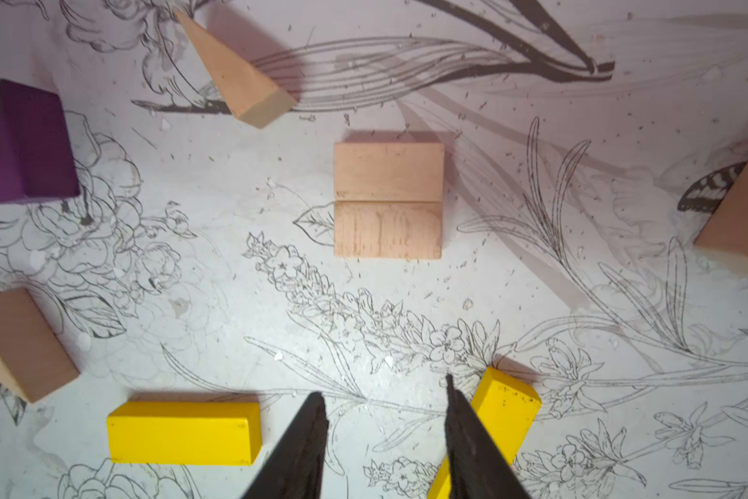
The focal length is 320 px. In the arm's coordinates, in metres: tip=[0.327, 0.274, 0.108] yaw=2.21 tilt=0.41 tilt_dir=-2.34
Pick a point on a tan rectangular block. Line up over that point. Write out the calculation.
Tan rectangular block: at (381, 171)
Spot straight below the gripper: (399, 308)
Error right in the picture ≈ -0.010 m
Error up in the picture ≈ 0.075 m
Picture right, in the arm's axes = (cos(yaw), sin(yaw)) = (cos(2.21), sin(2.21)) = (-0.597, 0.803)
Picture up, in the arm's axes = (-sin(yaw), cos(yaw)) = (-0.803, -0.597)
Move = error right * picture right + error up * picture up = -0.010 * (-0.597, 0.803) + 0.075 * (-0.803, -0.597) = (-0.054, -0.053) m
Target = tip + move = (0.327, 0.274) + (-0.054, -0.053) = (0.273, 0.221) m
Length of the move = sqrt((-0.054)^2 + (-0.053)^2) = 0.076 m
Lined up before the move (within 0.02 m)? 0.076 >= 0.02, so no
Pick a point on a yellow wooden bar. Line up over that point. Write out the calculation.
Yellow wooden bar: at (156, 433)
Spot straight below the gripper: (399, 308)
Error right in the picture ≈ -0.148 m
Error up in the picture ≈ -0.072 m
Picture right, in the arm's axes = (cos(yaw), sin(yaw)) = (cos(2.21), sin(2.21)) = (-0.597, 0.803)
Picture up, in the arm's axes = (-sin(yaw), cos(yaw)) = (-0.803, -0.597)
Move = error right * picture right + error up * picture up = -0.148 * (-0.597, 0.803) + (-0.072) * (-0.803, -0.597) = (0.146, -0.076) m
Target = tip + move = (0.327, 0.274) + (0.146, -0.076) = (0.473, 0.198) m
Length of the move = sqrt(0.146^2 + (-0.076)^2) = 0.165 m
Lined up before the move (within 0.02 m)? 0.165 >= 0.02, so no
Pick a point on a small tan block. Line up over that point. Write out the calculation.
Small tan block: at (378, 229)
Spot straight below the gripper: (399, 308)
Error right in the picture ≈ -0.012 m
Error up in the picture ≈ 0.046 m
Picture right, in the arm's axes = (cos(yaw), sin(yaw)) = (cos(2.21), sin(2.21)) = (-0.597, 0.803)
Picture up, in the arm's axes = (-sin(yaw), cos(yaw)) = (-0.803, -0.597)
Move = error right * picture right + error up * picture up = -0.012 * (-0.597, 0.803) + 0.046 * (-0.803, -0.597) = (-0.030, -0.037) m
Target = tip + move = (0.327, 0.274) + (-0.030, -0.037) = (0.297, 0.237) m
Length of the move = sqrt((-0.030)^2 + (-0.037)^2) = 0.048 m
Lined up before the move (within 0.02 m)? 0.048 >= 0.02, so no
